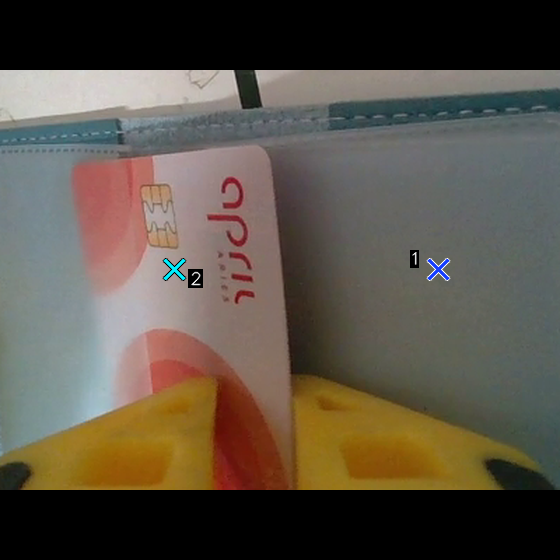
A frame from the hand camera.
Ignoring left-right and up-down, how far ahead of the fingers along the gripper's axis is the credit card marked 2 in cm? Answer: Moving straight along its axis, the tool tip reaches the level of the credit card marked 2 after 1.0 centimeters.
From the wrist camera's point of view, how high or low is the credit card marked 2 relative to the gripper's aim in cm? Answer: On the wrist cam picture, the credit card marked 2 is away from where the fingers aim, vertically, by 2.1 centimeters up.
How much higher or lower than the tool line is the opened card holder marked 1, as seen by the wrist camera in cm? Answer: In the end effector's frame, the opened card holder marked 1's up/down displacement from the approach line is 3.0 centimeters up.
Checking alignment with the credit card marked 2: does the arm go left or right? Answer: In the photo, the credit card marked 2 is found to the left of the gripper.
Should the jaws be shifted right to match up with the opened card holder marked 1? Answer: yep
